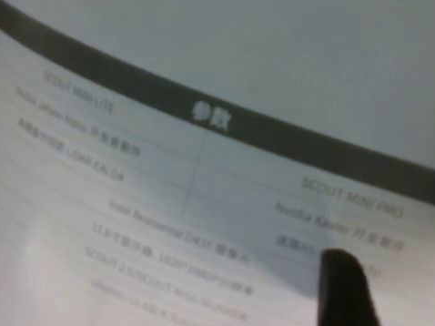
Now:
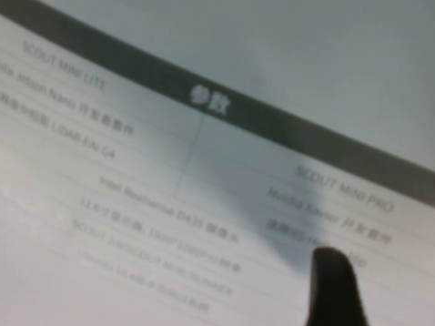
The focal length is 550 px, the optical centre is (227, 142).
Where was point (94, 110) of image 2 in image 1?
[103, 133]
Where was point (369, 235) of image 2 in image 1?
[382, 244]
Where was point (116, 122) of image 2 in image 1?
[124, 144]
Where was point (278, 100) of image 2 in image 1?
[273, 103]
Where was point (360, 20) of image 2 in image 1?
[346, 11]
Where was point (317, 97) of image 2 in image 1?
[311, 96]
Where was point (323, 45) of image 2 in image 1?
[312, 42]
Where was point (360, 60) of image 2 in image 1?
[351, 52]
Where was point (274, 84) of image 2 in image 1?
[267, 86]
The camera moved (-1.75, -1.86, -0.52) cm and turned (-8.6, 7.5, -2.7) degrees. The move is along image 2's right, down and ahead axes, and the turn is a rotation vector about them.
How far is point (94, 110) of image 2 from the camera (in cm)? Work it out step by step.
Same point in image 1: (103, 133)
Lens distortion: small
With the camera's turn undone = (103, 133) rotated by (8.6, -7.5, 2.7) degrees = (25, 39)
Parallax in y = 39 − 110 = -71 px
Pixels from centre = 39 − 142 = -103 px
Depth = (focal length × move down − pixels from centre × move ahead) / parallax = (550 × (-1.86) − (-103) × (-0.52)) / (-71) = (-1023 − 53.56) / (-71) = -1076.56 / (-71) = 15.2 cm
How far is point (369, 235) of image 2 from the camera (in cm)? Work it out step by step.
Same point in image 1: (382, 244)
Lens distortion: small
With the camera's turn undone = (382, 244) rotated by (8.6, -7.5, 2.7) degrees = (302, 164)
Parallax in y = 164 − 235 = -71 px
Pixels from centre = 164 − 142 = 22 px
Depth = (focal length × move down − pixels from centre × move ahead) / parallax = (550 × (-1.86) − 22 × (-0.52)) / (-71) = (-1023 − (-11.44)) / (-71) = -1011.56 / (-71) = 14.2 cm
